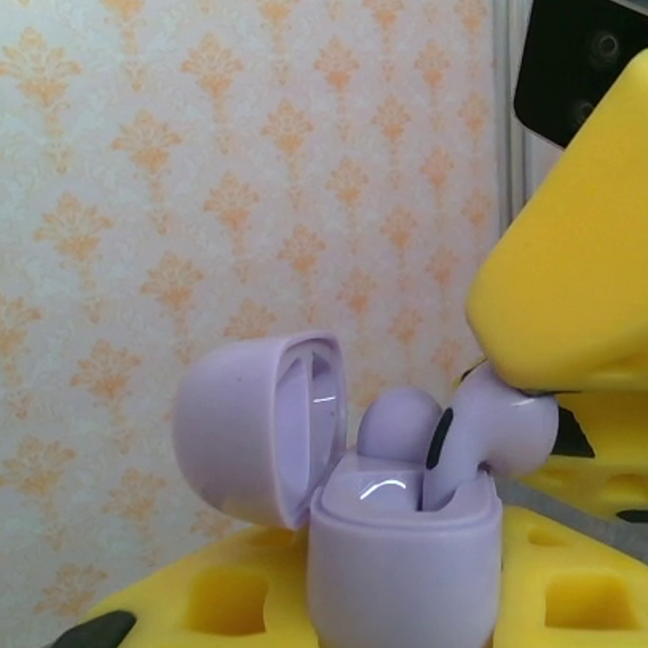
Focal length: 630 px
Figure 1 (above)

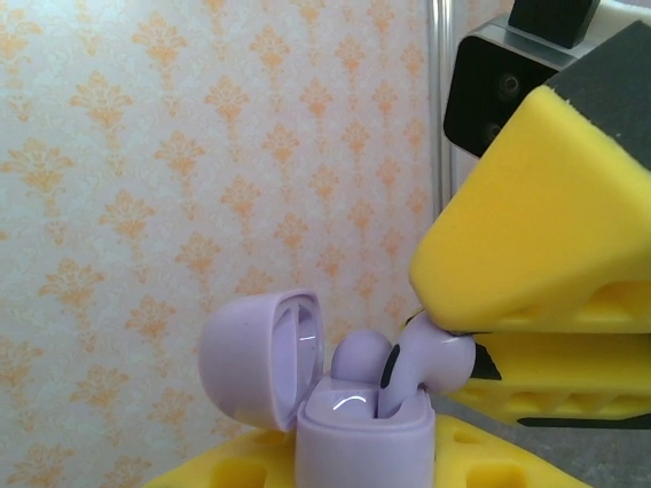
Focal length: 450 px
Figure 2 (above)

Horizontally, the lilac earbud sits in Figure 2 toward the right.
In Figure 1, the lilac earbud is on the right.
